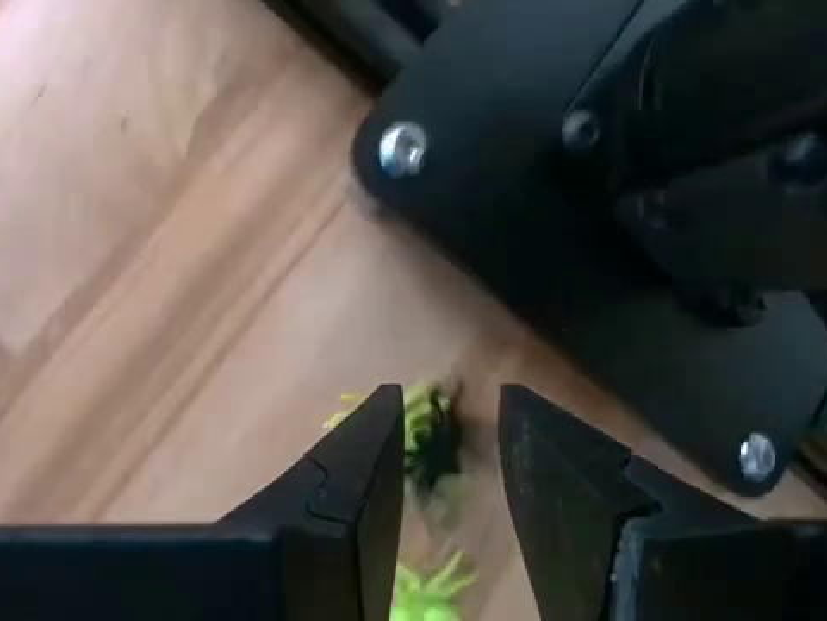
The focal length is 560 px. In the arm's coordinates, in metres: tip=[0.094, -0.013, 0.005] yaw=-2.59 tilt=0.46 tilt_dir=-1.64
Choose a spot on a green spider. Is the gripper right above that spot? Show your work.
Green spider: at (421, 595)
Where the gripper would land: (426, 390)
Error right in the picture ≈ -0.001 m
Error up in the picture ≈ -0.046 m
Picture right, in the arm's axes = (cos(yaw), sin(yaw)) = (cos(-2.59), sin(-2.59)) = (-0.852, -0.524)
Picture up, in the arm's axes = (-sin(yaw), cos(yaw)) = (0.524, -0.852)
Move = error right × picture right + error up × picture up = -0.001 × (-0.852, -0.524) + (-0.046) × (0.524, -0.852) = (-0.023, 0.040) m
New position = tip + move = (0.094, -0.013) + (-0.023, 0.040) = (0.071, 0.027) m
Length of the move = √((-0.023)² + 0.040²) = 0.046 m
Lined up (within 0.02 m)? 0.046 ≥ 0.02, so no
